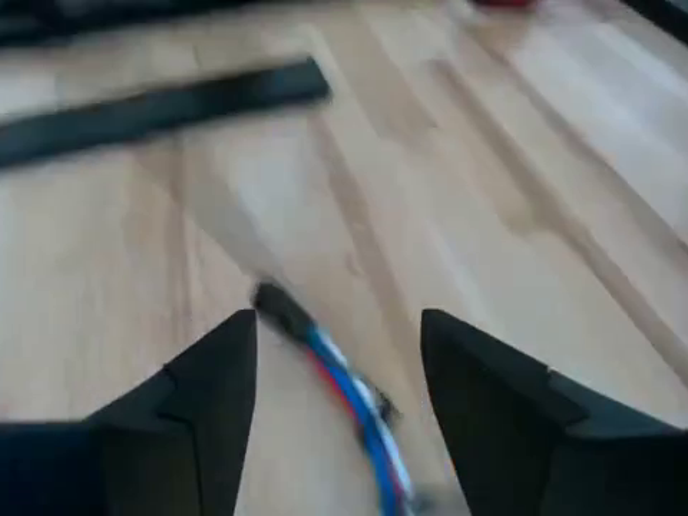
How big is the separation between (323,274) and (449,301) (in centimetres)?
6.8

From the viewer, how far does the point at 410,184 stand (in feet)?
0.97

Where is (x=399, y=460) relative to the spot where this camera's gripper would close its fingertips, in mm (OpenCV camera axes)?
(22, 67, 87)

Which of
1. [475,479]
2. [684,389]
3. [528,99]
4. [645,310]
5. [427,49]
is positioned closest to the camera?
[475,479]

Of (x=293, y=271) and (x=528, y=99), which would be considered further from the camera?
(x=528, y=99)

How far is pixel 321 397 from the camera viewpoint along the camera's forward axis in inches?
8.34

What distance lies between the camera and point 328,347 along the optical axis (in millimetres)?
227

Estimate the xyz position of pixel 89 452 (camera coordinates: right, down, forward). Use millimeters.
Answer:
(-19, 14, 33)

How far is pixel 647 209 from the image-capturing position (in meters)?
0.29

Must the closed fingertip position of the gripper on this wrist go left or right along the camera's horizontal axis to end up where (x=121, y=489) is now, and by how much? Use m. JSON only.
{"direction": "left", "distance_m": 0.020}

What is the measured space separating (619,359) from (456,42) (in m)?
0.29

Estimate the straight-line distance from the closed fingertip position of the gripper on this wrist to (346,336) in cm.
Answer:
12.3

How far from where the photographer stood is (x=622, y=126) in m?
0.34

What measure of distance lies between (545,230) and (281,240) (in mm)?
152

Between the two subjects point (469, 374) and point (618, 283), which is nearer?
point (469, 374)

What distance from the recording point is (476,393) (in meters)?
0.08

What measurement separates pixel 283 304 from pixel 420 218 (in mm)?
99

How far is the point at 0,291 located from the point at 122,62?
231 millimetres

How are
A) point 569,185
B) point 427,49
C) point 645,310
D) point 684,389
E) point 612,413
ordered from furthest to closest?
point 427,49, point 569,185, point 645,310, point 684,389, point 612,413

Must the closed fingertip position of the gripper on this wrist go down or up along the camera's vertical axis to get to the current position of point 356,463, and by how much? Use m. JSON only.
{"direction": "down", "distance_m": 0.069}

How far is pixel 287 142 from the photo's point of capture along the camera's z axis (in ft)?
1.04

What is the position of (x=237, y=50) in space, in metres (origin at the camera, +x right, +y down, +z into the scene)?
(-0.092, -0.178, 0.388)

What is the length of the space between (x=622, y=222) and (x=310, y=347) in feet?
0.65

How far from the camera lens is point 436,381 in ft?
0.33

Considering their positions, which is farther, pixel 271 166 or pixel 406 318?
pixel 271 166

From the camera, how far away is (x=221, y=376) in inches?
2.72

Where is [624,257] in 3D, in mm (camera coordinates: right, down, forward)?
(153, 0, 266)
